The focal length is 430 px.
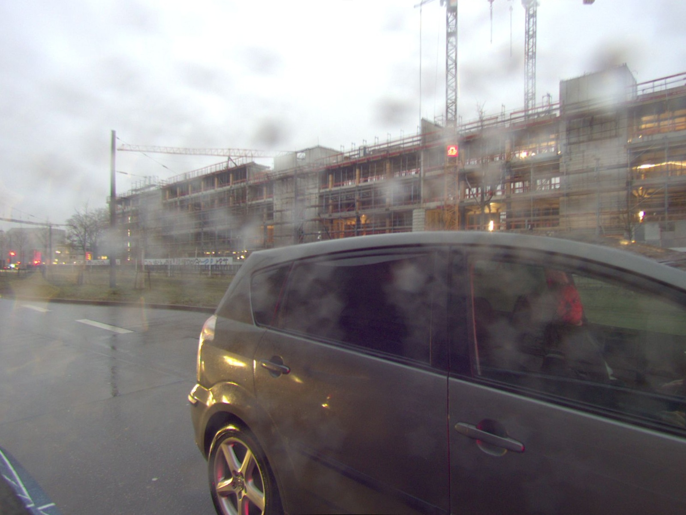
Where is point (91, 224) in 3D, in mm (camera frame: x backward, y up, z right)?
(-30856, 2308, -17949)

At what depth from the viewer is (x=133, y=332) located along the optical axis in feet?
29.5

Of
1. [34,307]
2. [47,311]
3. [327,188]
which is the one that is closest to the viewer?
[47,311]

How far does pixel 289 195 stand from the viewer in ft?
232

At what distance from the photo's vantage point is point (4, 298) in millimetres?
17986

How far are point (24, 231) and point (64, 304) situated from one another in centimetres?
3711

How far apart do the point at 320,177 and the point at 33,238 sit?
127 ft

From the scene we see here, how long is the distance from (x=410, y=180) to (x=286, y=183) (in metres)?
25.3

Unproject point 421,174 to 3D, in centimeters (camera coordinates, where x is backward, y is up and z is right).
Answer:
(-5303, 1005, 980)

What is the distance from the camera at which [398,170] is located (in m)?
63.8

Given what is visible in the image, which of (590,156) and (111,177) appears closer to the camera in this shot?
(111,177)

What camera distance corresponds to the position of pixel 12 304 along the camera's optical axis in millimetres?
15929

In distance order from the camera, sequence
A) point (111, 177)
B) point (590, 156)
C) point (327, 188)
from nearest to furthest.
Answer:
point (111, 177) < point (590, 156) < point (327, 188)

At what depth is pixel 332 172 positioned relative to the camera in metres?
63.8

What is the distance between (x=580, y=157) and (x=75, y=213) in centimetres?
4353

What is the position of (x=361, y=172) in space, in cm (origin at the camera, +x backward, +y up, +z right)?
(-6041, 1173, 265)

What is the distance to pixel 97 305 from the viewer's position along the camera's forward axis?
14523 mm

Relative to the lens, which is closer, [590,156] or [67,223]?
[67,223]

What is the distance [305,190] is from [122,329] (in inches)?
2371

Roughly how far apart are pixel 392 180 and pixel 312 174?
15.2m

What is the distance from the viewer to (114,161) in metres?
27.5

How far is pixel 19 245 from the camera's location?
4421 centimetres

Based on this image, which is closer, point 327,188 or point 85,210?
point 85,210
